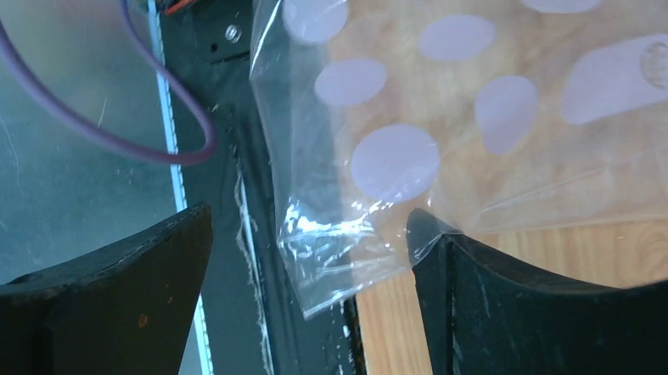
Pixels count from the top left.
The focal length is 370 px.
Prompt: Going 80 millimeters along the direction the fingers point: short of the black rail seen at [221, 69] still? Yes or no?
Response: yes

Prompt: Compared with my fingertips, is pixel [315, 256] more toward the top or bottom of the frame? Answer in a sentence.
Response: Pixel [315, 256] is nearer the bottom of the frame than the fingertips.

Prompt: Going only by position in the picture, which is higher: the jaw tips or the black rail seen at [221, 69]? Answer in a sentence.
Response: The black rail seen at [221, 69] is higher in the picture.

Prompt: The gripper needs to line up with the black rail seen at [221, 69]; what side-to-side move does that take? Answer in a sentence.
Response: Compared with the fingertips, the black rail seen at [221, 69] sits off to the side by 70 millimeters to the left.

